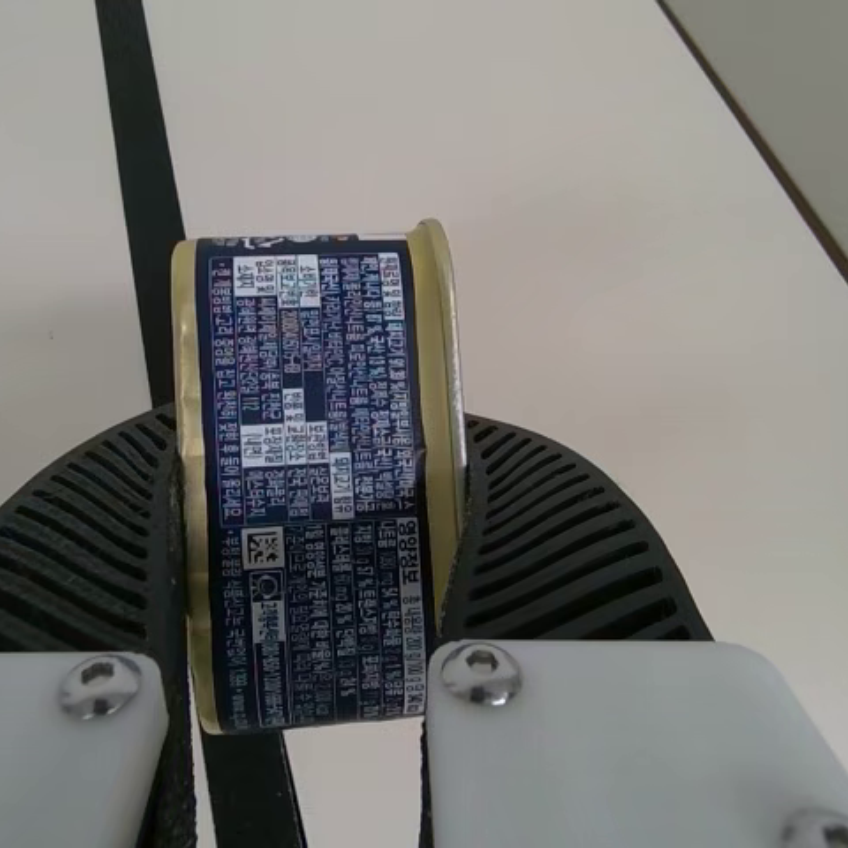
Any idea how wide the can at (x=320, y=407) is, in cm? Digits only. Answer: 4.4
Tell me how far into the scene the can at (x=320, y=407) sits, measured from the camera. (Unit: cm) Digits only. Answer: 11.2
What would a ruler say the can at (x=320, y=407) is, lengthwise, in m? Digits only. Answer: 0.078
